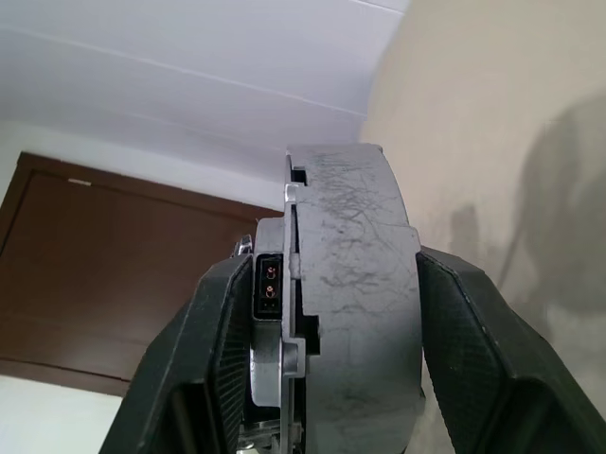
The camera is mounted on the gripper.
- point 433,265 camera depth (mm): 85
- depth reading for point 484,343 (mm): 64
- point 548,128 depth (from camera) (mm): 188
- the motor housing at 290,322 observed depth (mm): 81
- point 211,337 camera depth (mm): 66
- measured distance point 413,397 to the motor housing at 290,322 (mm): 33
- camera range to point 321,432 (mm): 84
